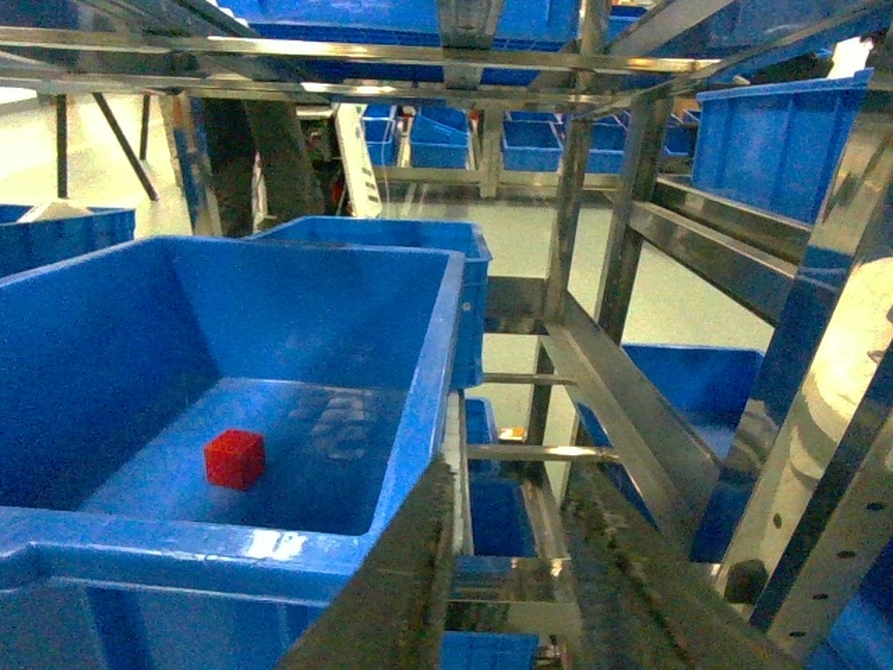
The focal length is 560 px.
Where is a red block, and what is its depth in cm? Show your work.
Pixel: (233, 454)
Edges: (205, 460), (264, 460)
Size in pixels = 264 - 205 = 59 px
Actual size ≈ 4.8 cm
Distance = focal length × actual size / size in pixels = 560 × 4.8 / 59 = 45.6 cm
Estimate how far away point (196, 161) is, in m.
0.95
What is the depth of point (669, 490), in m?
0.53
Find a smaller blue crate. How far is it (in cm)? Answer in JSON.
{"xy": [42, 243], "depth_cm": 82.7}
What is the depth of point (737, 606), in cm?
41.0
